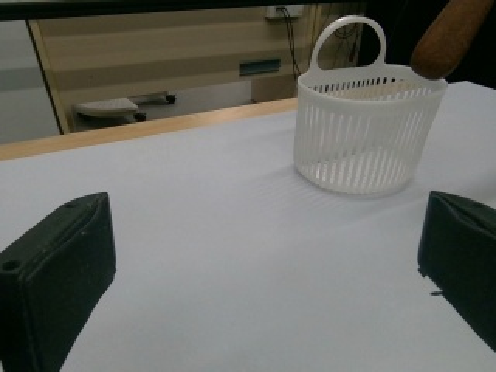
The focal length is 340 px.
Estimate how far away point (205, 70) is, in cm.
148.2
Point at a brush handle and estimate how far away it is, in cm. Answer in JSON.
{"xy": [442, 47], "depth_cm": 22.9}
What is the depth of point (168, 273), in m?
0.24
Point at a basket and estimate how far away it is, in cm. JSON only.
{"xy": [368, 104], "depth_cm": 26.3}
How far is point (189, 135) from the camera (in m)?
0.42
